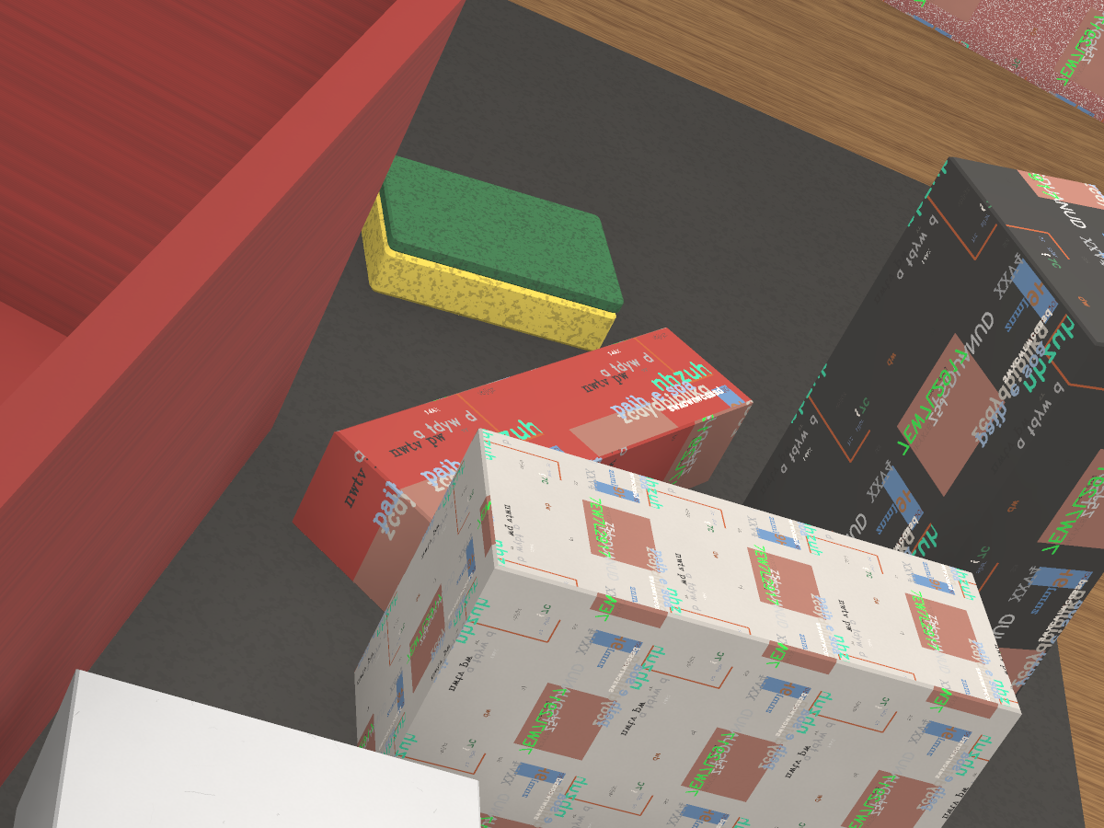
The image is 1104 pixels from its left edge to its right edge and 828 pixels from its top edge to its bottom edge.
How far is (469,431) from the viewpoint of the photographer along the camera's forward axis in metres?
0.795

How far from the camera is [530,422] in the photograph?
0.814 m

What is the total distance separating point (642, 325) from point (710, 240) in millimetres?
96

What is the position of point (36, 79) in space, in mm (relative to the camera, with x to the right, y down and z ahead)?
(-158, -103, 768)

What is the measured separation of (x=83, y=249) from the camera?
0.792m

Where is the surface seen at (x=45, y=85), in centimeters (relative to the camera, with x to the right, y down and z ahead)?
(-15.6, -10.1, 76.8)

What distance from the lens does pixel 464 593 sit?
0.660m

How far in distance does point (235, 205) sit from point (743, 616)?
7.25 inches

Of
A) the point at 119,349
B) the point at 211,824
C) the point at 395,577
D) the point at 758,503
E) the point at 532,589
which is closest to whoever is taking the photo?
the point at 119,349

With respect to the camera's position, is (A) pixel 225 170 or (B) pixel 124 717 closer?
(B) pixel 124 717

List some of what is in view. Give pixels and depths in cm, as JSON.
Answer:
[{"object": "box", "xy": [971, 403], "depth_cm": 76.2}]

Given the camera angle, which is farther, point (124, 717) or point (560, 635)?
point (560, 635)

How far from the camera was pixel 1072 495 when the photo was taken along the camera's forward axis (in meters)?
0.761

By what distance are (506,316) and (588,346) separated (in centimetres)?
3.5

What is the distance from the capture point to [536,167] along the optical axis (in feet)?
3.433

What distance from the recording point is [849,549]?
0.720 metres

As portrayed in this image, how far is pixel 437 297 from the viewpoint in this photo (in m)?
0.918

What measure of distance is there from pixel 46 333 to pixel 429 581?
7.29 inches
